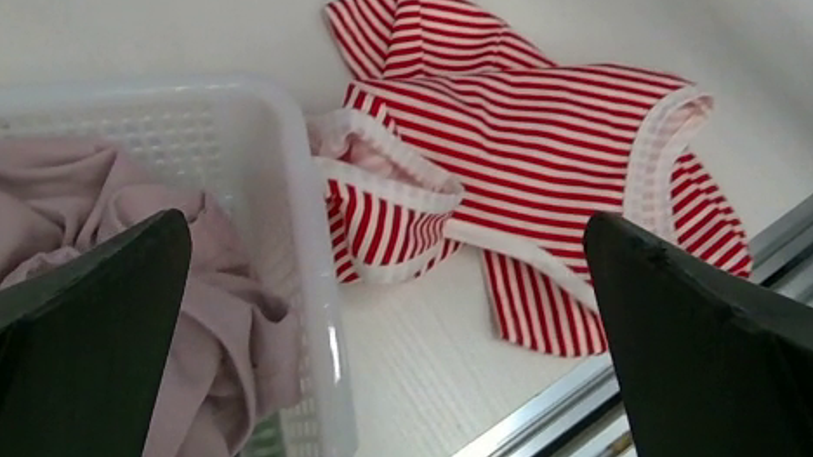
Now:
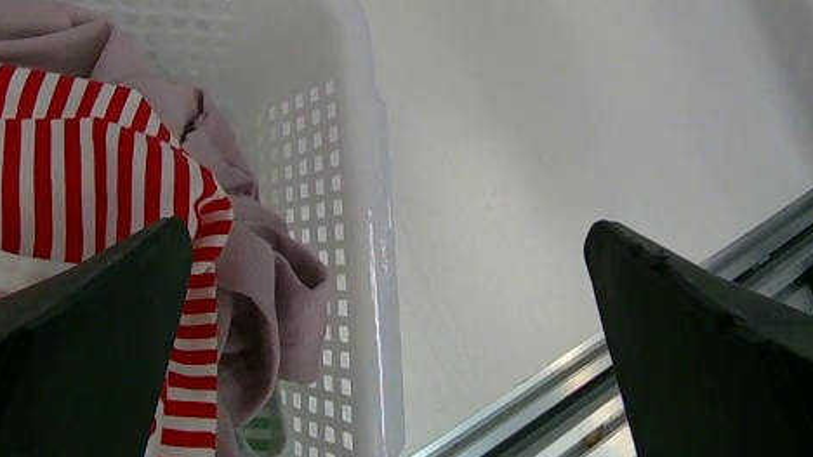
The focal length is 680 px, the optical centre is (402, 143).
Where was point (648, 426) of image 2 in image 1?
on the gripper
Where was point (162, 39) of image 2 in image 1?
[163, 152]
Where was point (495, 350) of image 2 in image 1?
[503, 380]
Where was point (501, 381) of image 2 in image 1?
[513, 409]
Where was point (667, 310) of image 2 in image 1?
on the gripper
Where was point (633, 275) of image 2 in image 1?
on the gripper
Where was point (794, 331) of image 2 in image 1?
on the gripper
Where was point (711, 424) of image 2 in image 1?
on the gripper
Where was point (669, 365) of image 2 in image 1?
on the gripper
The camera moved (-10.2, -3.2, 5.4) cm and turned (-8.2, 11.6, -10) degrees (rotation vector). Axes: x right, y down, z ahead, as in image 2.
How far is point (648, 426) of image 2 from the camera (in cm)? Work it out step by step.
Match in image 1: it moves with the camera, so can't triangulate
Depth ≈ 11.3 cm
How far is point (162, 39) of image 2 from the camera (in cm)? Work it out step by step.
Match in image 1: (163, 152)
Lens distortion: small
Corrected for the turn = (163, 152) rotated by (8.2, -11.6, 10) degrees = (1, -9)
Disparity in x = 1 − 162 = -161 px
Pixels from centre = 1 − 402 = -401 px
Depth = (focal length × move right − pixels from centre × move ahead) / disparity = (680 × (-10.2) − (-401) × 5.4) / (-161) = (-6936 − (-2165.4)) / (-161) = -4770.6 / (-161) = 29.6 cm
